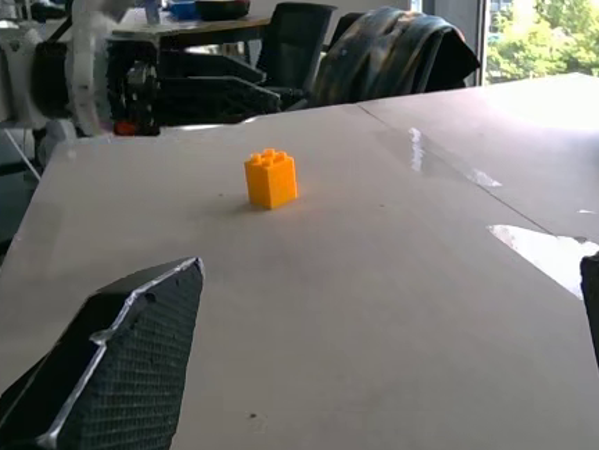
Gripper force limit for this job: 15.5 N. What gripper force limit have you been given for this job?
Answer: 15.5 N
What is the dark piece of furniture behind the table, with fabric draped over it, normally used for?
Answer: Sitting on
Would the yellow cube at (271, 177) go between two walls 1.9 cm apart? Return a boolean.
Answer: False
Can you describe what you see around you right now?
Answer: I see a pale tabletop with a small orange toy brick standing on it, and dark gripper fingers at the lower edges of my view. Another robot arm with a black gripper reaches in from the upper left. Behind the table there are dark chairs, one with a patterned cloth draped over it, and a bright window with greenery outside.
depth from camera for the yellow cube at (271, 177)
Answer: Roughly 46.8 cm.
